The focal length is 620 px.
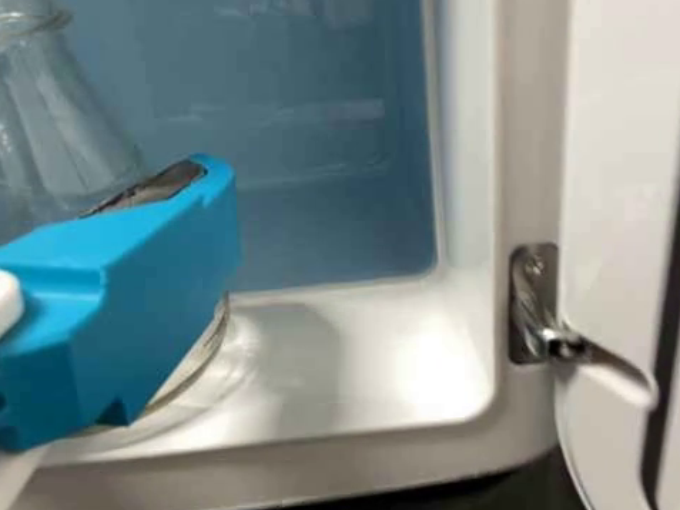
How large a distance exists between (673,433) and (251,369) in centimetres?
12.2

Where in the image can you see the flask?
(7,111)

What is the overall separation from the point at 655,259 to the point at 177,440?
13.0cm

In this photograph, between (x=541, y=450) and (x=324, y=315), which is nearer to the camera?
(x=541, y=450)

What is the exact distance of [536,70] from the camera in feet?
0.413

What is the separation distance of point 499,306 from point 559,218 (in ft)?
0.090

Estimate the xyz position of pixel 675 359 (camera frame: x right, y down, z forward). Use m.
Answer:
(0.061, 0.019, 0.114)

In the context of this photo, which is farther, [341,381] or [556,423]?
[341,381]

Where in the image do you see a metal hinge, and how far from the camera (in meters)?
[543, 325], 0.144 meters

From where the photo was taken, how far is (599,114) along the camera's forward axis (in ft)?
0.382

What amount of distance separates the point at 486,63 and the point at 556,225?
0.128 feet

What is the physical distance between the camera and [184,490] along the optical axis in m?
0.177

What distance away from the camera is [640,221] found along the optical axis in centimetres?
11.3

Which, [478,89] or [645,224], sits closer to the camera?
[645,224]

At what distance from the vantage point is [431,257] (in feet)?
0.743

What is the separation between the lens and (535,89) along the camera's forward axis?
128mm

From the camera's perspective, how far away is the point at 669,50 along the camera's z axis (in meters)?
0.100

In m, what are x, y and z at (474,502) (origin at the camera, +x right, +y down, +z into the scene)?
(0.037, 0.069, 0.171)

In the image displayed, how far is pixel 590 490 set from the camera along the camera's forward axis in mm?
148
